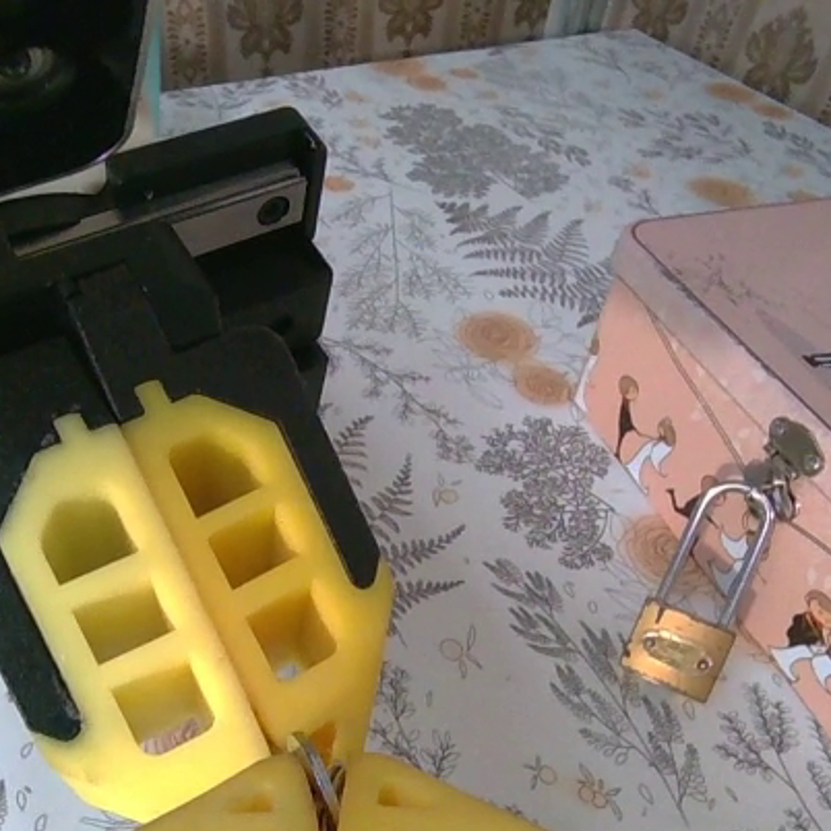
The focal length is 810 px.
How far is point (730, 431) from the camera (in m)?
0.280
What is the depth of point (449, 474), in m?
0.343
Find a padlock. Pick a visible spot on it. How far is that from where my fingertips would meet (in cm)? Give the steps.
Where the fingertips would meet: at (324, 802), depth ~ 9.3 cm
Padlock: at (676, 650), depth ~ 26.6 cm
Forward = object depth - fingertip depth = 26.6 - 9.3 = 17.3 cm
Right of the fingertips ~ 11.9 cm
Down from the fingertips ~ 1.6 cm
Straight-line distance = sqrt(forward**2 + right**2 + down**2) = sqrt(17.3**2 + 11.9**2 + 1.6**2) = 21.1 cm
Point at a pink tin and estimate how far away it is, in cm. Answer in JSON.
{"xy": [819, 311], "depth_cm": 28.5}
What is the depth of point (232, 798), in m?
0.080
